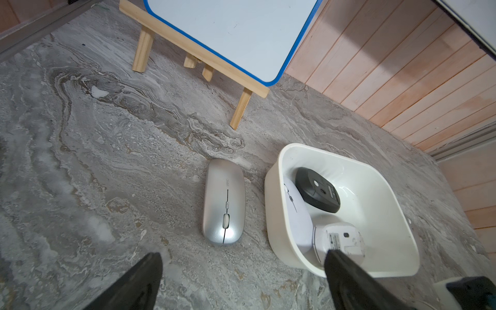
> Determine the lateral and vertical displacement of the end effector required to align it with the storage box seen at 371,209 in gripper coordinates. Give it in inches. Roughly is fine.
right 9 inches and down 5 inches
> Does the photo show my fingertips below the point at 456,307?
no
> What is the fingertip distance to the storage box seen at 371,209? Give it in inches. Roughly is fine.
13 inches
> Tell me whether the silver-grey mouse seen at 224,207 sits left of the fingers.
yes
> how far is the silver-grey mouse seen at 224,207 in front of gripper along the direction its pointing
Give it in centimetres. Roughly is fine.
11 centimetres
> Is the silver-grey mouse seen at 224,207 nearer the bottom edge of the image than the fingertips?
no
